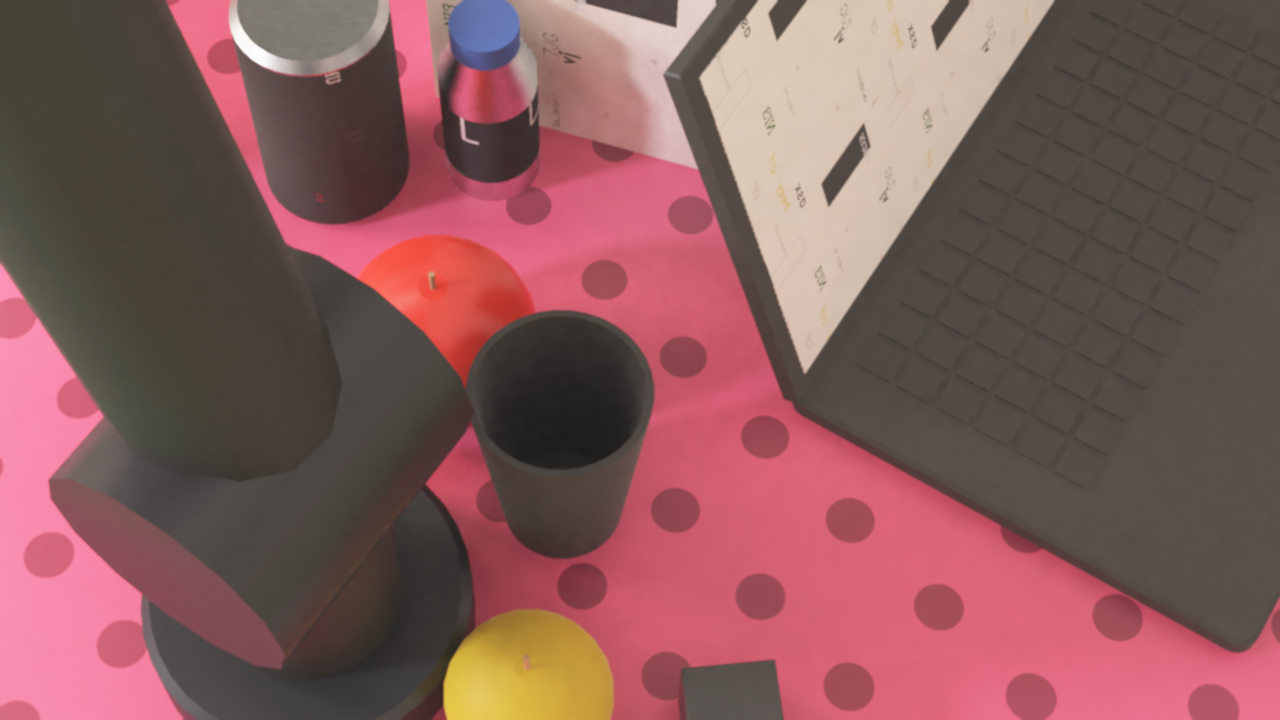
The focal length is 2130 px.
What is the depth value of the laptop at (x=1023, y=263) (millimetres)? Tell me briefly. About 951 mm.
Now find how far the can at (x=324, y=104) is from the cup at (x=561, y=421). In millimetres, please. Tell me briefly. Close to 164 mm.
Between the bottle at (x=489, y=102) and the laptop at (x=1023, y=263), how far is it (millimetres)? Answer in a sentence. It comes to 248 mm.
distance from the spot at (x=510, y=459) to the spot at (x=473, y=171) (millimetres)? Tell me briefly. approx 200 mm
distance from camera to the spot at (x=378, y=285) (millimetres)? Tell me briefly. About 870 mm from the camera.
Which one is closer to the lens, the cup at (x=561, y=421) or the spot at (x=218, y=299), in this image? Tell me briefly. The spot at (x=218, y=299), by the look of it.
